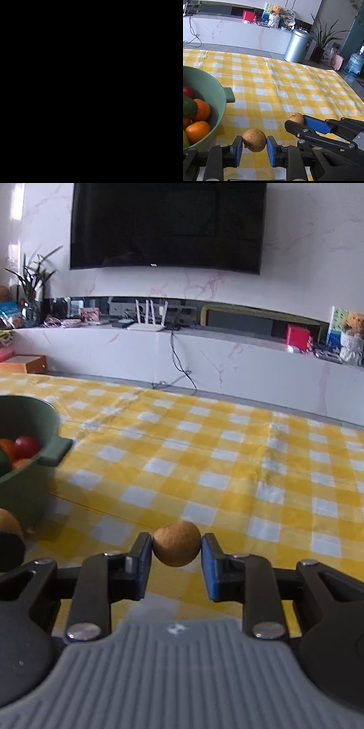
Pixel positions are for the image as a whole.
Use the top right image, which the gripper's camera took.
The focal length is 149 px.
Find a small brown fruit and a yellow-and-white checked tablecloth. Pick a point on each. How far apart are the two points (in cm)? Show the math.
Small brown fruit: at (254, 140), depth ≈ 14.7 cm
Yellow-and-white checked tablecloth: at (295, 91), depth ≈ 44.9 cm
Difference in the image plane ≈ 14.6 cm
Depth difference = 44.9 − 14.7 = 30.2 cm
Distance = √(difference in the image plane² + depth difference²) = √(14.6² + 30.2²) = 33.5 cm
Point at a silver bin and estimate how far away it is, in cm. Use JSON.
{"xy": [298, 45], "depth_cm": 153.0}
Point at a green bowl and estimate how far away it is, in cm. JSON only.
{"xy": [218, 91], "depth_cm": 24.8}
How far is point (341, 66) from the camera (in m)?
2.008
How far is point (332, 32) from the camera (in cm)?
181.1
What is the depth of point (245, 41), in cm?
162.8
